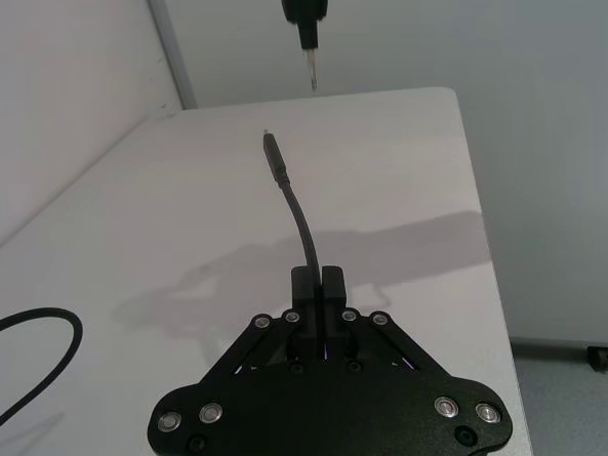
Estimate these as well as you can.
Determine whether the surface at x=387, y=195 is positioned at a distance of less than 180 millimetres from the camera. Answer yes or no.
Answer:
No
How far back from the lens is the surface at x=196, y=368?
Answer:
~281 millimetres
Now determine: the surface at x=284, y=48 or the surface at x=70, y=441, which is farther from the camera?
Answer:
The surface at x=284, y=48
